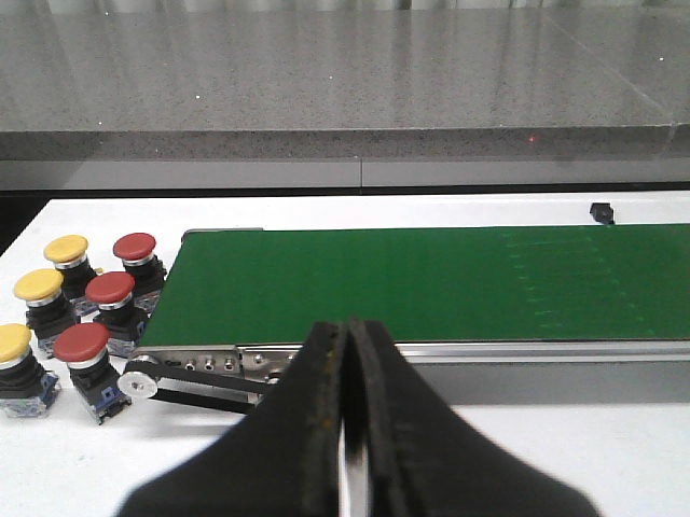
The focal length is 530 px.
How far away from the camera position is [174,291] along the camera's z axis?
449mm

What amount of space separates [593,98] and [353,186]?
0.336 metres

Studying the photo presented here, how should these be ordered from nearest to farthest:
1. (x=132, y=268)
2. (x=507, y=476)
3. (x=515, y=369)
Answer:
(x=507, y=476), (x=515, y=369), (x=132, y=268)

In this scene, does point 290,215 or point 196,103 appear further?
point 196,103

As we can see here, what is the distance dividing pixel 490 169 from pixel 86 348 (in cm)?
50.5

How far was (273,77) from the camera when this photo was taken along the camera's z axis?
810 millimetres

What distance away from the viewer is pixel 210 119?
2.241 ft

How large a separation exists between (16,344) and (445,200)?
494mm

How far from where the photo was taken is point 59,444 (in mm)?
409

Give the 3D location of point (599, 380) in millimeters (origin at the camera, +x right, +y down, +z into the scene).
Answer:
(214, 123, 449)

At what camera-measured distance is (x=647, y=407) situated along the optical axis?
0.426 metres

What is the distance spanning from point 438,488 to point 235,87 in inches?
30.44

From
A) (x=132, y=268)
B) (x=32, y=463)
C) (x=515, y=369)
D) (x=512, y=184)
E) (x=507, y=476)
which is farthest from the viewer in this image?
(x=512, y=184)

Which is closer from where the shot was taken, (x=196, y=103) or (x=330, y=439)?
(x=330, y=439)

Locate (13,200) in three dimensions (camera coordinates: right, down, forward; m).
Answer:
(-0.451, -0.046, 0.723)

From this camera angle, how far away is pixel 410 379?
0.090 m

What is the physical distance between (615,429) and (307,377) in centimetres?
40.6

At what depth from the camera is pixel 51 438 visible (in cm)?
41.4

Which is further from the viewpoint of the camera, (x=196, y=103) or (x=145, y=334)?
(x=196, y=103)

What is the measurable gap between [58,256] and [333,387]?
18.70 inches

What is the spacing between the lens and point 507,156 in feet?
2.199

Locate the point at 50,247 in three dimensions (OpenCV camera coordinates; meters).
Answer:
(-0.274, 0.012, 0.494)

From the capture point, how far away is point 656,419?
416mm
